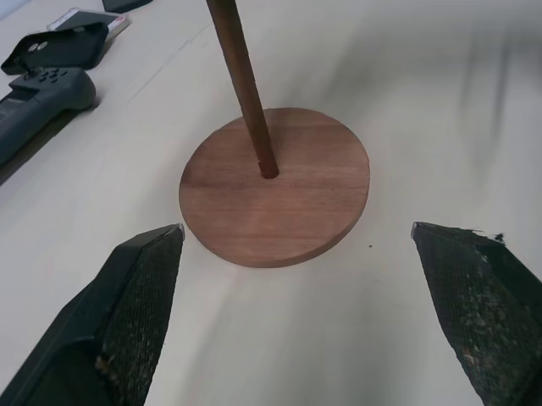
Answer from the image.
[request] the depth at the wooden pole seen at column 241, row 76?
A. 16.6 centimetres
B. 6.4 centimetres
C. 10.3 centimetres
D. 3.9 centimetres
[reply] A
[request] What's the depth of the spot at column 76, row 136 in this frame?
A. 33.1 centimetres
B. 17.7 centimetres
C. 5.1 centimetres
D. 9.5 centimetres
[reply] A
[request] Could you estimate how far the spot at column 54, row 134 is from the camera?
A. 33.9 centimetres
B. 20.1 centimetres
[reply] A
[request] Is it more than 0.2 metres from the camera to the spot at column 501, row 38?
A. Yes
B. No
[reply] A
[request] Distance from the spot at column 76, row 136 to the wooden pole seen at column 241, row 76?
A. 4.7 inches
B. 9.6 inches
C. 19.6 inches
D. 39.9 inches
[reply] B
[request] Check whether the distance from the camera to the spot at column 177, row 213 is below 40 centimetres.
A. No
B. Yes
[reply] B
